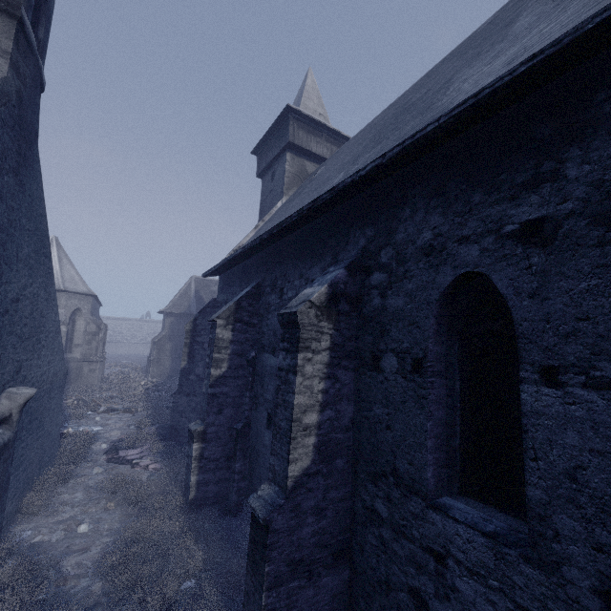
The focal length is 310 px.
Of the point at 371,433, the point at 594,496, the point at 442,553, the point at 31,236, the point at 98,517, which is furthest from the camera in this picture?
the point at 98,517

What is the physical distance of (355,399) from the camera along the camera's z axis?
489cm

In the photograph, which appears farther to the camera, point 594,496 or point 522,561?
point 522,561

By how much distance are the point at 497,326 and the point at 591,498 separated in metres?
1.67

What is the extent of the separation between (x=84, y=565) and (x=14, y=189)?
7195mm

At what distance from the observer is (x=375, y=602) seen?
4.11m

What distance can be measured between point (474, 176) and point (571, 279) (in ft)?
5.23

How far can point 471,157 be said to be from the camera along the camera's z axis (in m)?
3.63

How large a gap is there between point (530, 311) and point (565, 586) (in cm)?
227

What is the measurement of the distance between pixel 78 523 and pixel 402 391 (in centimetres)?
825

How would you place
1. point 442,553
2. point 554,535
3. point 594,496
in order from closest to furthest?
point 594,496 < point 554,535 < point 442,553

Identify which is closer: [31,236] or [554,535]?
[554,535]

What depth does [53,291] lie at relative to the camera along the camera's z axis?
8422mm

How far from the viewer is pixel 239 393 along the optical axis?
27.3 ft

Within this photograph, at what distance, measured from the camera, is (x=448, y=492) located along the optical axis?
3.79 m

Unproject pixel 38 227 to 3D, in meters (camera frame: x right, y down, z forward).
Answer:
(-5.97, -1.74, 6.84)

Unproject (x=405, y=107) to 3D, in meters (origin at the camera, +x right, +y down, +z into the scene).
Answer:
(2.50, -4.97, 7.67)

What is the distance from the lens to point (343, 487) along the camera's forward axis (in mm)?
4691

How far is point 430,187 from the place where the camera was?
13.4ft

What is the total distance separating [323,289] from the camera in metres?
4.81

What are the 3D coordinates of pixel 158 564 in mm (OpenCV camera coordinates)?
(-2726, 4822, 5684)

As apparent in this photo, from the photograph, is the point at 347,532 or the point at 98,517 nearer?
the point at 347,532

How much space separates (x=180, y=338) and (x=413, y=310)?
31895 millimetres
